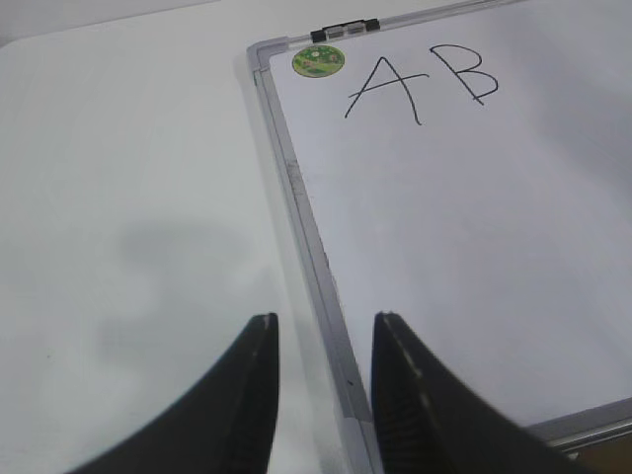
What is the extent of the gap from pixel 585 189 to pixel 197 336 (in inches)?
12.73

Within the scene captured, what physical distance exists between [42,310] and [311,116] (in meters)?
0.282

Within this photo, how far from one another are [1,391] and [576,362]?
387mm

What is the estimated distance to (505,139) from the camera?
0.431 m

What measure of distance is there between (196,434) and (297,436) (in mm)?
261

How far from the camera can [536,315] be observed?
0.334 meters

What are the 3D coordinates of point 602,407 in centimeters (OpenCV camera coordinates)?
(17.4, 11.3, 29.7)

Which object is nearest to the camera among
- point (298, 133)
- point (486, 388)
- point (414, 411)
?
point (414, 411)

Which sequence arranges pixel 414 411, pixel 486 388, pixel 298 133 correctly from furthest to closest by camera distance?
1. pixel 298 133
2. pixel 486 388
3. pixel 414 411

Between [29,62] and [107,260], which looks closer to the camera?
[107,260]

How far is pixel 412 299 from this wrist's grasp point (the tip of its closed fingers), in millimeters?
238

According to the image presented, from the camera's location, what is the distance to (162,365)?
343mm

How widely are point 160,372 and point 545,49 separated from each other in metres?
0.469

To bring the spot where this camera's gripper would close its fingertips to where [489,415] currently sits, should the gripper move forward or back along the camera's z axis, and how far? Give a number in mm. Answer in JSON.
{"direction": "back", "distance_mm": 43}

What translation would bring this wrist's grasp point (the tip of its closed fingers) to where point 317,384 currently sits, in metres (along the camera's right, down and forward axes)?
(-0.002, 0.074, 0.206)

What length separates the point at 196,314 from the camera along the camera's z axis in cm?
36.4

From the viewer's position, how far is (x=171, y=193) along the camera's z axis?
437 millimetres

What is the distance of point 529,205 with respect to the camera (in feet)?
1.273

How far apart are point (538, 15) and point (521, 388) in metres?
0.416

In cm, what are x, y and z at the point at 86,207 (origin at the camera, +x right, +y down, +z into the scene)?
(-20.4, -1.2, 43.5)

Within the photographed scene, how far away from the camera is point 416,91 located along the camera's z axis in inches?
18.77

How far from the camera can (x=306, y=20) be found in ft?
1.907

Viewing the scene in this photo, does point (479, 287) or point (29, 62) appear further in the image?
point (29, 62)

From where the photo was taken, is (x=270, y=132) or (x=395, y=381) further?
(x=270, y=132)

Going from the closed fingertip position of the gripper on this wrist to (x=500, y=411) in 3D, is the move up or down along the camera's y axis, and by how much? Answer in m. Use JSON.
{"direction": "down", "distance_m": 0.081}

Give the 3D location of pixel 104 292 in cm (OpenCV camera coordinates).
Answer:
(-16.5, 5.6, 38.1)

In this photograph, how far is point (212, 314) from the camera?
14.30 inches
